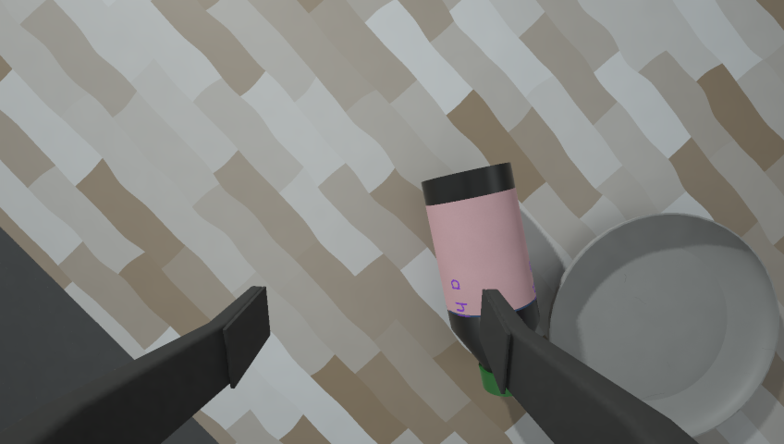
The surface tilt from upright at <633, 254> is 90°.
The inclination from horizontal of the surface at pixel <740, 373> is 29°.
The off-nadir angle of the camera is 4°.
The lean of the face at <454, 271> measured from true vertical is 39°.
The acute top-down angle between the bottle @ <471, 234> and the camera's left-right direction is 78°.
